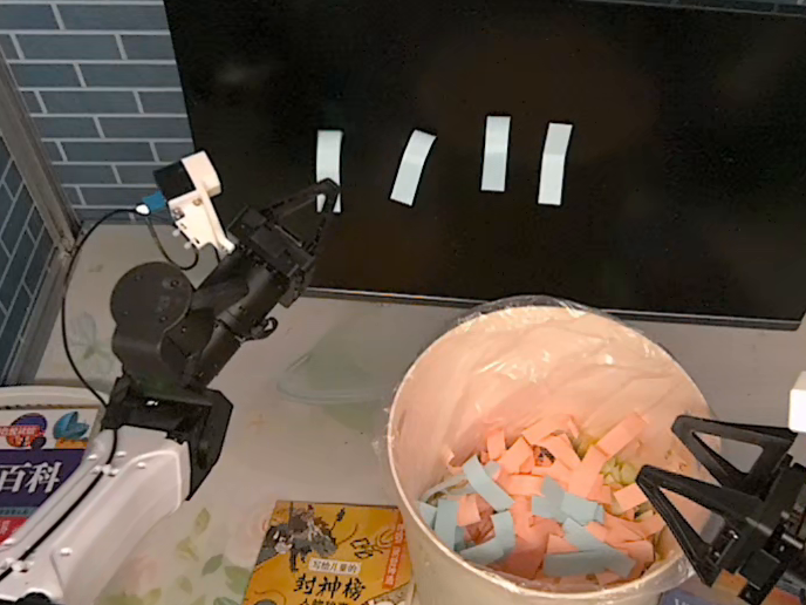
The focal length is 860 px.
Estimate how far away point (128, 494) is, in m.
0.550
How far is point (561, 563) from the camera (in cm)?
79.7
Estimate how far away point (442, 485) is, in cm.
82.5
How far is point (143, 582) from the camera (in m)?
0.901
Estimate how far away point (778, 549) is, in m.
0.505
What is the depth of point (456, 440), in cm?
84.3
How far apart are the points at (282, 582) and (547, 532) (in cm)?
29.0
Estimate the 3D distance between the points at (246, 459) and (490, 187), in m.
0.500
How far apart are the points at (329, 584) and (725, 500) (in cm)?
49.3
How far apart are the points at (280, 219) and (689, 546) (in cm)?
40.2
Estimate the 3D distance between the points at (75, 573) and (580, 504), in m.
0.473
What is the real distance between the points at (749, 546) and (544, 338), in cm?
30.0
